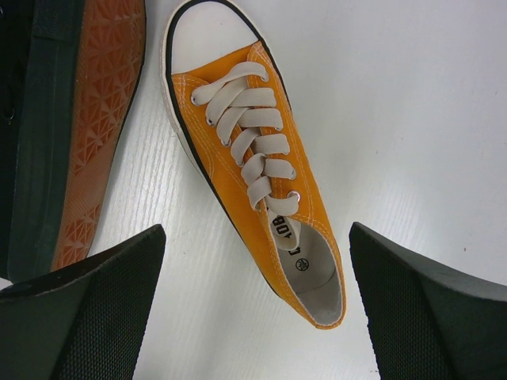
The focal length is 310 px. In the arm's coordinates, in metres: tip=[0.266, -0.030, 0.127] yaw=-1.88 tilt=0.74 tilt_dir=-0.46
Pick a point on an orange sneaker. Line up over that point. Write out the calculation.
Orange sneaker: pixel (261, 182)
Where the gripper would land: (241, 202)
Error right in the picture: about 0.012 m
Error up in the picture: about 0.016 m
Picture right, in the arm's axes = (cos(yaw), sin(yaw)) = (cos(-1.88), sin(-1.88)) = (-0.304, -0.953)
Picture up, in the arm's axes = (-sin(yaw), cos(yaw)) = (0.953, -0.304)
Move = error right * picture right + error up * picture up = 0.012 * (-0.304, -0.953) + 0.016 * (0.953, -0.304) = (0.012, -0.016) m
Target = tip + move = (0.266, -0.030) + (0.012, -0.016) = (0.278, -0.046) m
Length of the move = sqrt(0.012^2 + (-0.016)^2) = 0.02000 m
Lined up before moving (within 0.02 m)? 0.02000 >= 0.02, so no
